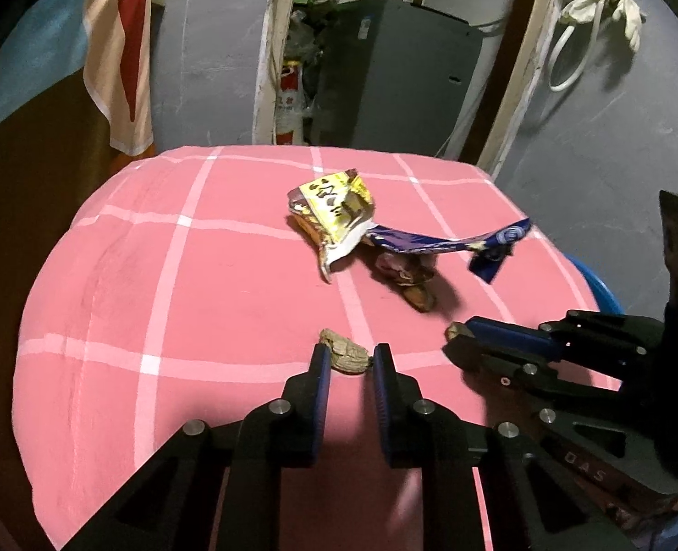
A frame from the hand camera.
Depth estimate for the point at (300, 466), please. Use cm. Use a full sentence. From the lens, the point at (300, 466) is about 6.6 cm away.
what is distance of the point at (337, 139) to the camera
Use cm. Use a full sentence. The point at (337, 139) sits 110.6 cm from the camera.
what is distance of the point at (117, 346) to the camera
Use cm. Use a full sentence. Seen from the camera, the point at (117, 346) lies at a depth of 10.0 cm.
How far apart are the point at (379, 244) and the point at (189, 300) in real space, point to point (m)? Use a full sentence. The segment joining the point at (379, 244) and the point at (189, 300) has a length of 0.111 m.
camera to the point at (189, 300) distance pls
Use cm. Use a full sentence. In camera coordinates, the point at (189, 300) has a depth of 13.3 cm.
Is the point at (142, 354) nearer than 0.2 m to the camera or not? yep
